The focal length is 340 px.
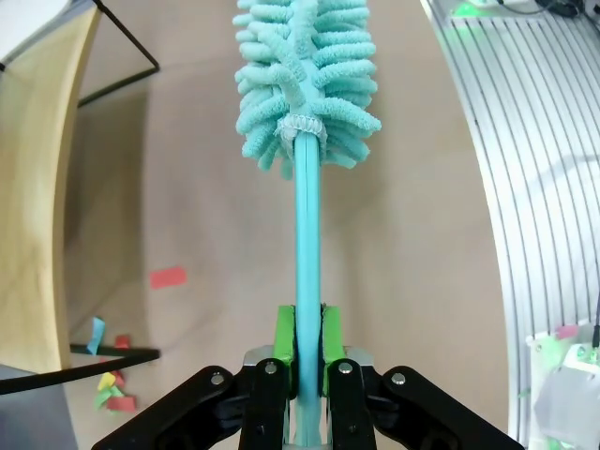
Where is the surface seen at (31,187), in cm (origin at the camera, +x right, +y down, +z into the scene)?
(-26.1, -4.2, 25.0)

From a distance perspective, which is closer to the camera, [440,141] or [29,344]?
[29,344]

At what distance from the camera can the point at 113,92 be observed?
452 millimetres

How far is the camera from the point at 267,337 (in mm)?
352

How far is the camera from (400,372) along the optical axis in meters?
0.101

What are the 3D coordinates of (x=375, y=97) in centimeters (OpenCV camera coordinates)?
(8.5, -15.7, 37.6)

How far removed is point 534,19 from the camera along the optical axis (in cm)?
49.6

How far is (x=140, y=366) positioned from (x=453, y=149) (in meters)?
0.456

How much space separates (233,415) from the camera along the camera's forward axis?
99 millimetres

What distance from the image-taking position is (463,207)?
0.339 m

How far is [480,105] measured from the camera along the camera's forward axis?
0.496 m

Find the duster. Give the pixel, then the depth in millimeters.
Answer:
(305, 84), 127 millimeters

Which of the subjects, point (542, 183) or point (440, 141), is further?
point (542, 183)

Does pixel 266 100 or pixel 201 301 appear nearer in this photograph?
pixel 266 100

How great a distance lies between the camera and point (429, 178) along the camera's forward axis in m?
0.351

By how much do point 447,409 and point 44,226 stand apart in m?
0.315

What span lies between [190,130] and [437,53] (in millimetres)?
333

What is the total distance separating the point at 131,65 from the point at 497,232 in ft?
2.075
